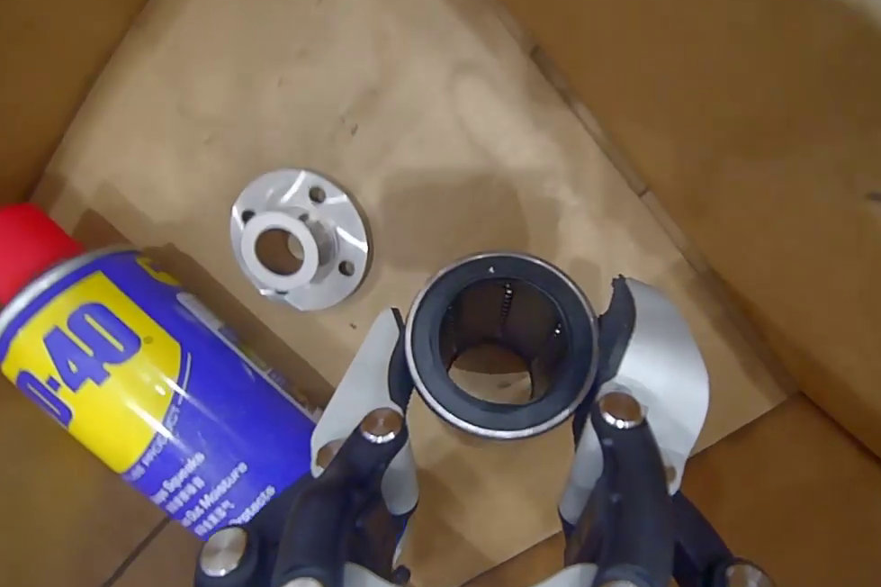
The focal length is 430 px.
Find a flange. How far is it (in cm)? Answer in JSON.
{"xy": [301, 237], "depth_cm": 15.2}
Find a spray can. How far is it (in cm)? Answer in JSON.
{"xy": [121, 388], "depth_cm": 13.7}
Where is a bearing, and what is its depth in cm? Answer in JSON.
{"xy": [462, 409], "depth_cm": 9.9}
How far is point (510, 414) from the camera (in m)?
0.099
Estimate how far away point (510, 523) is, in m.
0.219
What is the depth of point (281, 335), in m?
0.193
